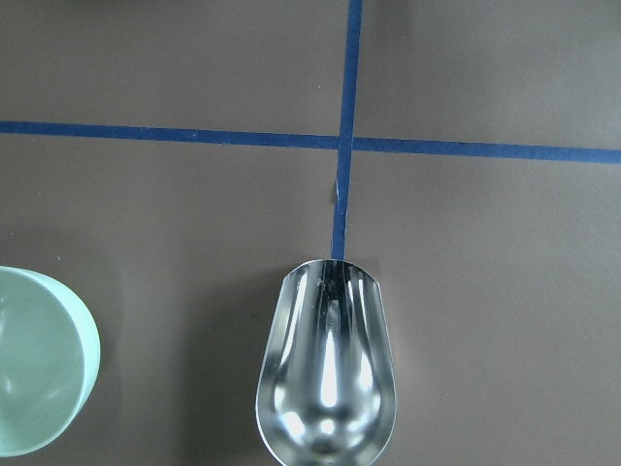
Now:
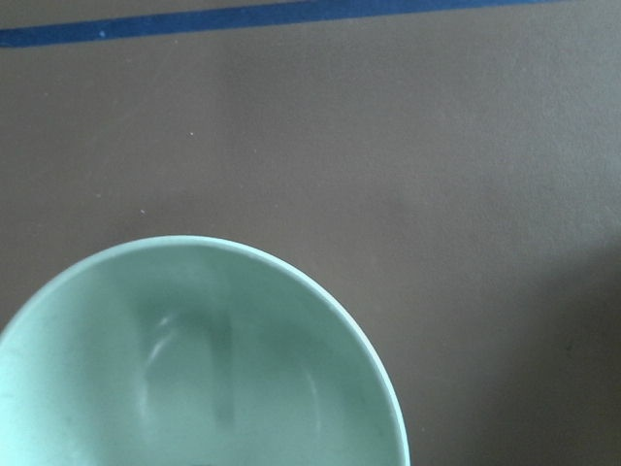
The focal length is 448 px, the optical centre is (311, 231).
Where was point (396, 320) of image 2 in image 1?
[132, 306]
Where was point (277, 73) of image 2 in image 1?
[85, 167]
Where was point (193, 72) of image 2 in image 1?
[40, 161]
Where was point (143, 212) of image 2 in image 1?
[11, 235]
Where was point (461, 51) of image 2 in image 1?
[180, 169]
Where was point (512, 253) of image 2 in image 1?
[192, 279]
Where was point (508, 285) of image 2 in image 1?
[188, 295]
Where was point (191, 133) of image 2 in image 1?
[38, 195]
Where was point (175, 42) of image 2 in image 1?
[32, 142]
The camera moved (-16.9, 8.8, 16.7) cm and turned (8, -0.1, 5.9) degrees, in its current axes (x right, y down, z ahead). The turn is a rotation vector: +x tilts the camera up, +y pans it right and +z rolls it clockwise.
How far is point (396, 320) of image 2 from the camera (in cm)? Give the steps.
Match in image 1: (132, 306)
Lens distortion: small
With the camera's turn undone = (132, 306) rotated by (-8, 0.1, -5.9) degrees = (139, 391)
Disparity in x = 139 - 396 = -257 px
Pixels from centre = 139 - 311 = -172 px
Depth = (focal length × move right - pixels from centre × move ahead) / disparity = (448 × (-16.9) - (-172) × 16.7) / (-257) = (-7571.2 - (-2872.4)) / (-257) = -4698.8 / (-257) = 18.3 cm
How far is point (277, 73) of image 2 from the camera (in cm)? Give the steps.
Match in image 1: (85, 167)
Lens distortion: small
With the camera's turn undone = (85, 167) rotated by (-8, 0.1, -5.9) degrees = (85, 253)
Disparity in x = 85 - 277 = -192 px
Pixels from centre = 85 - 311 = -226 px
Depth = (focal length × move right - pixels from centre × move ahead) / disparity = (448 × (-16.9) - (-226) × 16.7) / (-192) = (-7571.2 - (-3774.2)) / (-192) = -3797 / (-192) = 19.8 cm
